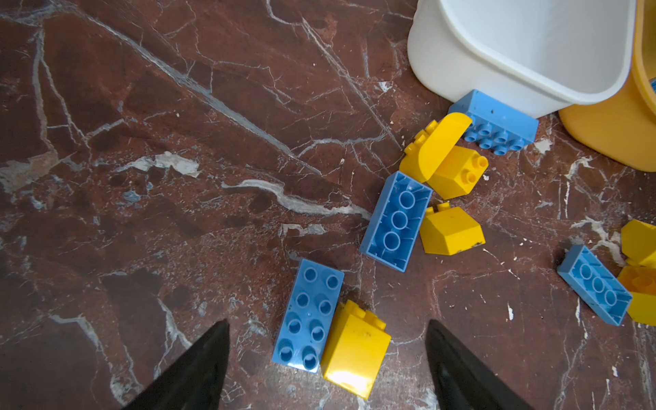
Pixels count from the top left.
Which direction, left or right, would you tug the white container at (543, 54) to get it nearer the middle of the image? Left
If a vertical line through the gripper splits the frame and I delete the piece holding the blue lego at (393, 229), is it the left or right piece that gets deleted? Right
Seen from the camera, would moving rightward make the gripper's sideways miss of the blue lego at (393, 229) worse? No
